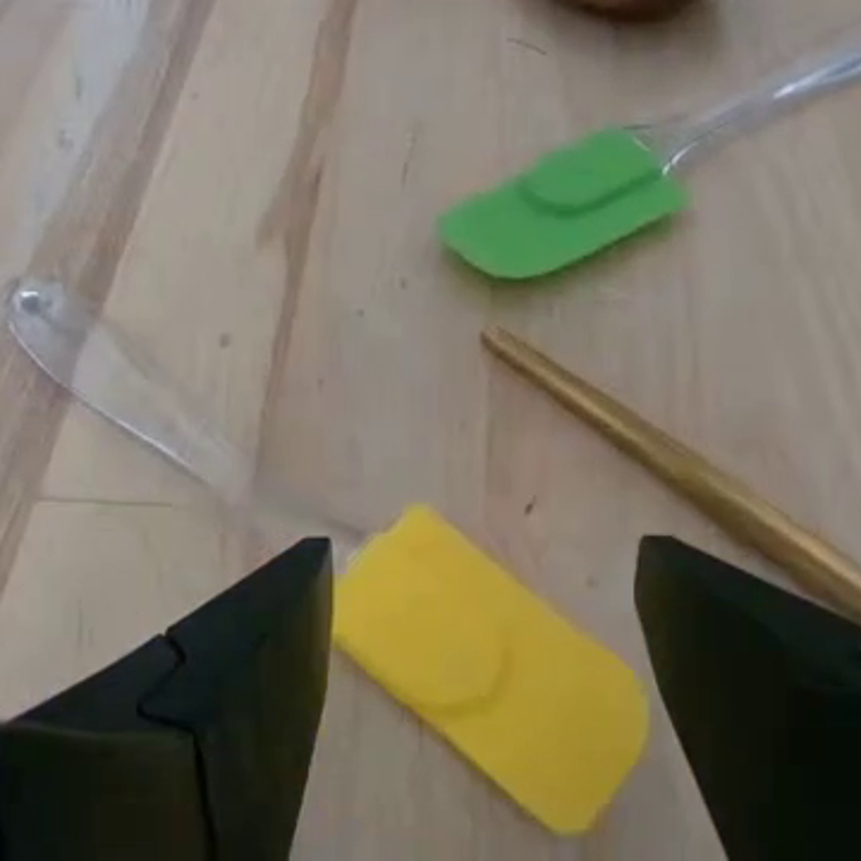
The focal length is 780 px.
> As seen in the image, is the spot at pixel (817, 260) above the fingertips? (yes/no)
yes
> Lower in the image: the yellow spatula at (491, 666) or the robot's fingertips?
the yellow spatula at (491, 666)
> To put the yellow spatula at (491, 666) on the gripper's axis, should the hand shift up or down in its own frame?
down
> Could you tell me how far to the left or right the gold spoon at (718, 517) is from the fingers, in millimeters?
51 millimeters right
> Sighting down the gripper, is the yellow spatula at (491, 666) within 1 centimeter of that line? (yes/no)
no
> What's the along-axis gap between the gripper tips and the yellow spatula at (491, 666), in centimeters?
1.7 centimeters
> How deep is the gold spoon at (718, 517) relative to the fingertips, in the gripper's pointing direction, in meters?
0.041 meters
